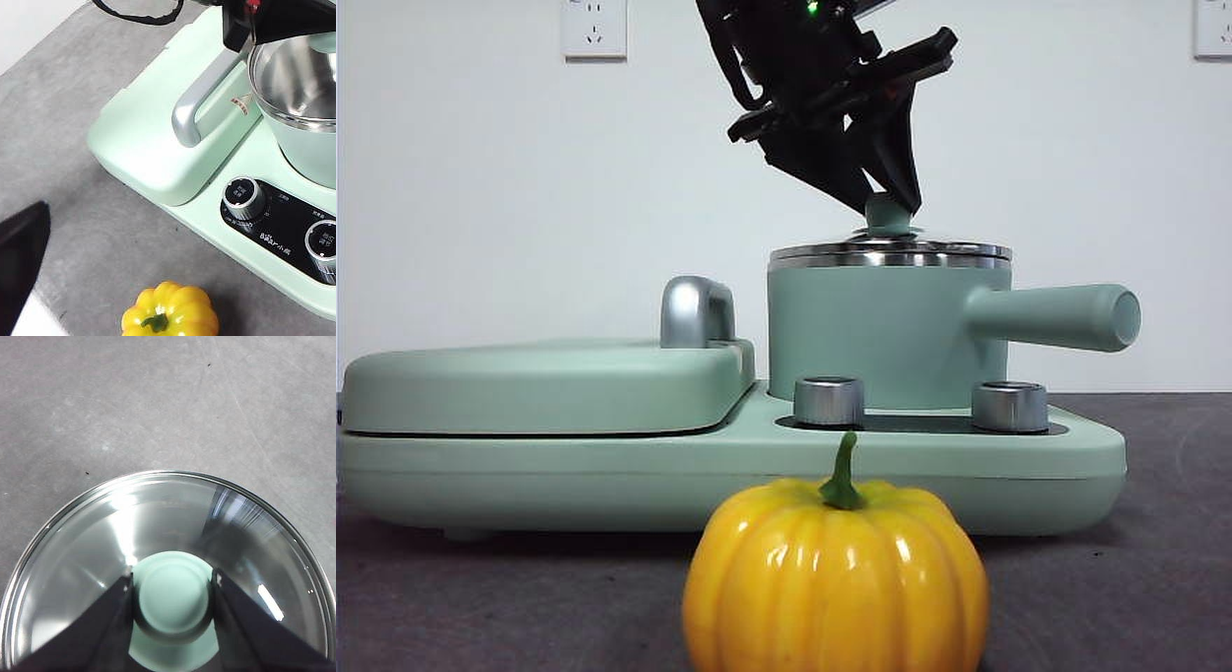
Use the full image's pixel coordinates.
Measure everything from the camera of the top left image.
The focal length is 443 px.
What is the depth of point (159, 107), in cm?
48.0
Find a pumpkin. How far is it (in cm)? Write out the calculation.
Position in the image: (169, 317)
Opposite edges: (124, 313), (216, 313)
Size in pixels = 216 - 124 = 92 px
True size ≈ 7.7 cm
Distance from the camera = focal length × true size / size in pixels = 443 × 7.7 / 92 = 37.1 cm
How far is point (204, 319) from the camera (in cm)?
35.4
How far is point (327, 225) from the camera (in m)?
0.334
